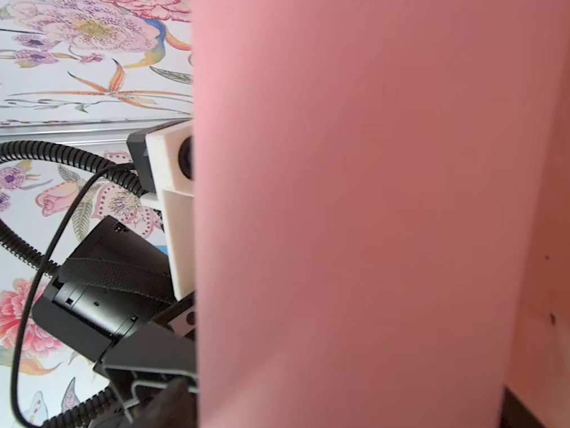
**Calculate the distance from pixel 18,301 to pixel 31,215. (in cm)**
About 13.8 cm.

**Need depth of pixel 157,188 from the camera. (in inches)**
The depth is 7.5 in.

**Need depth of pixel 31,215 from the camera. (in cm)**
73.2 cm from the camera.

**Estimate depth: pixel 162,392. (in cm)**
Roughly 9.4 cm.

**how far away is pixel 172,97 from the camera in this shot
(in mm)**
601 mm.

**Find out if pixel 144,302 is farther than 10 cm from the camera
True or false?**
True.

